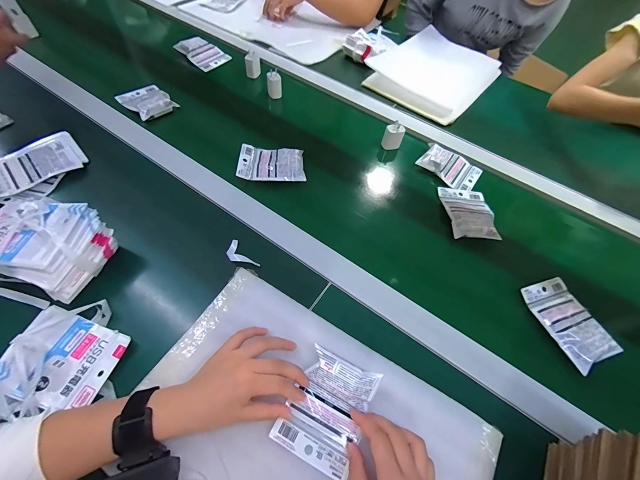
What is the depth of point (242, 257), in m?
0.462
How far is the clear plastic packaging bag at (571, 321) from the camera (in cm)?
45.5
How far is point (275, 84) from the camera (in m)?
0.711
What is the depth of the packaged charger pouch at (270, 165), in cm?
58.6
